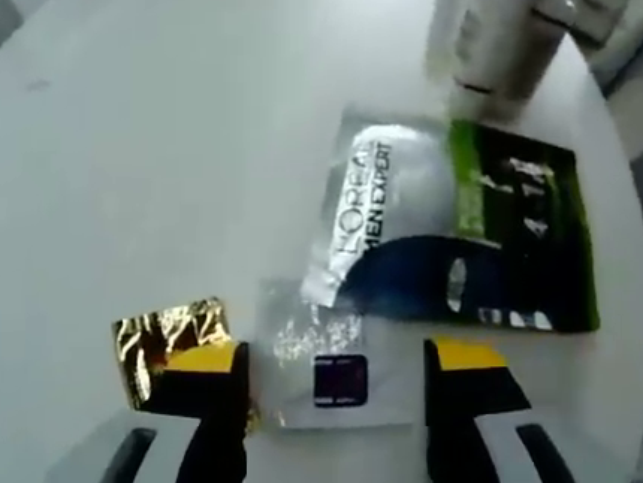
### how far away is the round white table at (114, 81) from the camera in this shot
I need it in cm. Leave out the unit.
20.3

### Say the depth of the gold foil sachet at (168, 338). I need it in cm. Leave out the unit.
12.9

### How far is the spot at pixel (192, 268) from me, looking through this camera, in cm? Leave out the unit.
14.2

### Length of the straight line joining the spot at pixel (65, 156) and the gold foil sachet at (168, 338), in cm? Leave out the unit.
16.9

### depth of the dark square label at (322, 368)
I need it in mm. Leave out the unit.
124

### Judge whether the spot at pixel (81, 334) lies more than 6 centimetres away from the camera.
Yep

